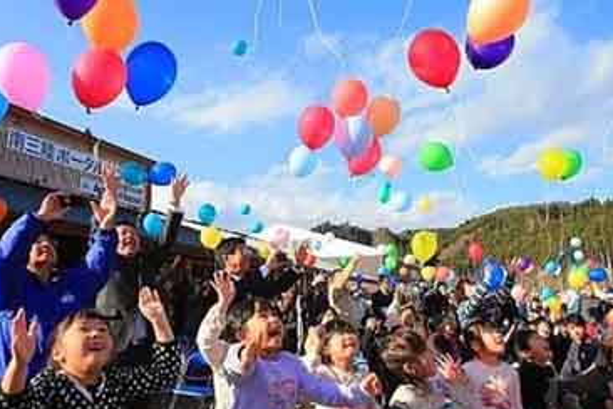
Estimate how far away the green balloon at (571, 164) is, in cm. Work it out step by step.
Endpoints: (570, 148), (566, 180)
Actual size: about 37.7 cm
Size in the image = sqrt((570 - 566)^2 + (180 - 148)^2) = 32 px
Focal length: about 640 px
Depth = focal length * actual size / size in the image = 640 * 37.7 / 32 = 754.0 cm
